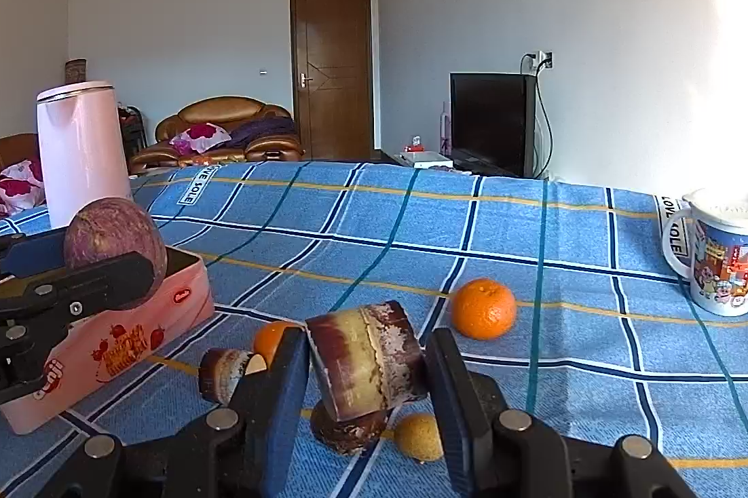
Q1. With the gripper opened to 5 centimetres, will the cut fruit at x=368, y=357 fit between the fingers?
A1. Yes

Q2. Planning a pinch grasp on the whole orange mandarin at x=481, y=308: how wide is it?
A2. 4.6 centimetres

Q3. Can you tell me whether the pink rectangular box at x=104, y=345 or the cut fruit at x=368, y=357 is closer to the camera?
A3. The cut fruit

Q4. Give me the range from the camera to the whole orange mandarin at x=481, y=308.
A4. 27.5 centimetres

